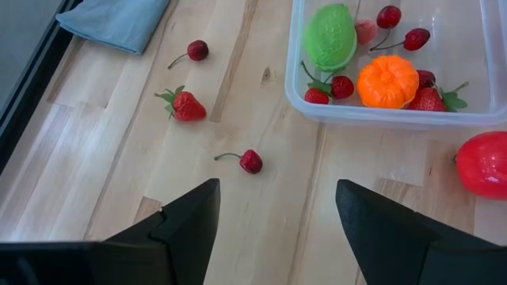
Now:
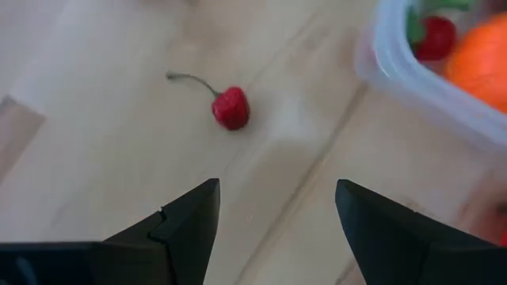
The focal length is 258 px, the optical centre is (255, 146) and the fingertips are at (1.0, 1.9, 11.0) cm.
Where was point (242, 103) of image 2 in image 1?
[254, 156]
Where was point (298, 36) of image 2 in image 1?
[274, 115]
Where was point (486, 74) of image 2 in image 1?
[372, 90]
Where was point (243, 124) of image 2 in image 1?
[260, 168]
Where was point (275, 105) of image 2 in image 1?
[275, 153]
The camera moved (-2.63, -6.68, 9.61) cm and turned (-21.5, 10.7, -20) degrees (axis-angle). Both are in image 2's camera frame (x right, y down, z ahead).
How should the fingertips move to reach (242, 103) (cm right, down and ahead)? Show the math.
Same point in image 1: (254, 156)
Lens distortion: small
Without the rotation = (254, 156) rotated by (21.5, -10.7, 20) degrees = (218, 47)
Parallax in y = 47 - 103 = -56 px
Pixels from centre = 47 - 146 = -99 px
Depth = (focal length * move down - pixels from centre * move ahead) / parallax = (258 * (-6.68) - (-99) * 9.61) / (-56) = (-1723.44 - (-951.39)) / (-56) = -772.05 / (-56) = 13.8 cm
Right of the camera = (x - centre x) * depth / focal length = (242 - 255) * 13.8 / 258 = -0.7 cm
Down from the camera = (y - centre y) * depth / focal length = (103 - 146) * 13.8 / 258 = -2.3 cm
From the fingertips = (right, down, depth) - fingertips = (-0.7, -2.3, 13.8) - (1.0, 1.9, 11.0) = (-1.7, -4.2, 2.8) cm
Between the fingers? no
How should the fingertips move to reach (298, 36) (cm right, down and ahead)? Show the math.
Same point in image 1: (274, 115)
Lens distortion: small
Without the rotation = (274, 115) rotated by (21.5, -10.7, 20) degrees = (255, 10)
Parallax in x = 255 - 298 = -43 px
Pixels from centre = 255 - 255 = 0 px
Depth = (focal length * move right - pixels from centre * move ahead) / parallax = (258 * (-2.63) - 0 * 9.61) / (-43) = (-678.54 - 0) / (-43) = -678.54 / (-43) = 15.8 cm
Right of the camera = (x - centre x) * depth / focal length = (298 - 255) * 15.8 / 258 = 2.6 cm
Down from the camera = (y - centre y) * depth / focal length = (36 - 146) * 15.8 / 258 = -6.7 cm
From the fingertips = (right, down, depth) - fingertips = (2.6, -6.7, 15.8) - (1.0, 1.9, 11.0) = (1.6, -8.6, 4.8) cm
Between the fingers? no
